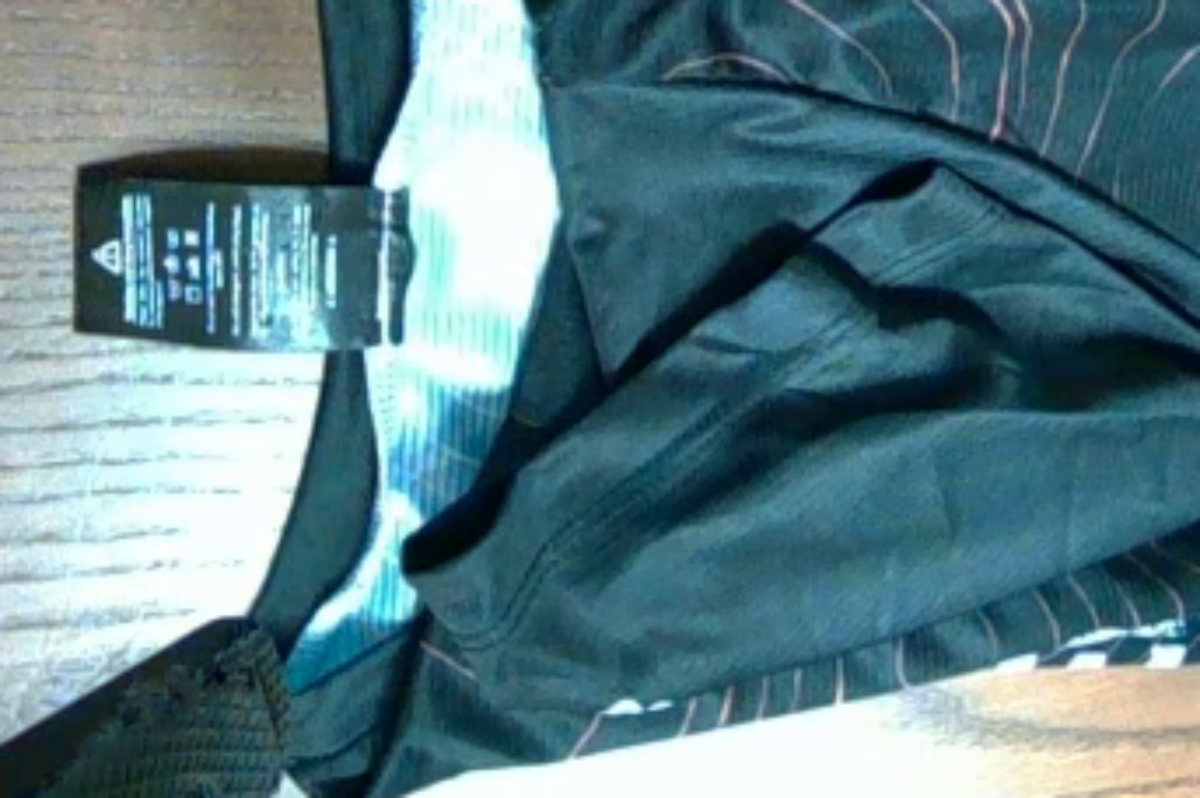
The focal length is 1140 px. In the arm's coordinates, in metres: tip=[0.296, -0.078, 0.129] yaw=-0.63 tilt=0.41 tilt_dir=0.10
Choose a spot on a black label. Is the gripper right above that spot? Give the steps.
Black label: pixel (232, 260)
Going straight down, the gripper lands at: (537, 320)
Error right in the image ≈ -0.053 m
Error up in the image ≈ 0.015 m
Image right, in the arm's axes = (cos(yaw), sin(yaw)) = (cos(-0.63), sin(-0.63)) = (0.808, -0.589)
Image up, in the arm's axes = (-sin(yaw), cos(yaw)) = (0.589, 0.808)
Move = error right × image right + error up × image up = -0.053 × (0.808, -0.589) + 0.015 × (0.589, 0.808) = (-0.034, 0.043) m
Target = tip + move = (0.296, -0.078) + (-0.034, 0.043) = (0.262, -0.035) m
Distance to move = √((-0.034)² + 0.043²) = 0.055 m
Lined up (within 0.02 m)? 0.055 ≥ 0.02, so no
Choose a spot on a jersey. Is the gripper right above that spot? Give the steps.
Jersey: pixel (1030, 306)
Going straight down, the gripper lands at: (537, 320)
Error right in the image ≈ 0.105 m
Error up in the image ≈ -0.001 m
Image right, in the arm's axes = (cos(yaw), sin(yaw)) = (cos(-0.63), sin(-0.63)) = (0.808, -0.589)
Image up, in the arm's axes = (-sin(yaw), cos(yaw)) = (0.589, 0.808)
Move = error right × image right + error up × image up = 0.105 × (0.808, -0.589) + (-0.001) × (0.589, 0.808) = (0.084, -0.063) m
Target = tip + move = (0.296, -0.078) + (0.084, -0.063) = (0.380, -0.141) m
Distance to move = √(0.084² + (-0.063)²) = 0.105 m
Lined up (within 0.02 m)? 0.105 ≥ 0.02, so no
